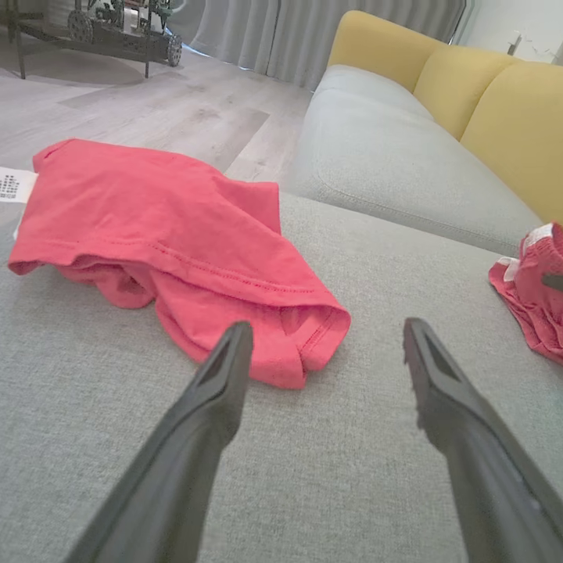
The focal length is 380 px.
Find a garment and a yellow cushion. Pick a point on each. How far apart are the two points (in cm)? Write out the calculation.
Garment: at (153, 229), depth ≈ 23.6 cm
Yellow cushion: at (462, 69), depth ≈ 165.8 cm
Gap in the image plane ≈ 111.2 cm
Depth gap = 165.8 - 23.6 = 142.2 cm
Straight-line distance = sqrt(gap in the image plane^2 + depth gap^2) = sqrt(111.2^2 + 142.2^2) = 180.5 cm
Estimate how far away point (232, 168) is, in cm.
136.7
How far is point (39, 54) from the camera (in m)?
1.81
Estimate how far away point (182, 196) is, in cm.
25.3
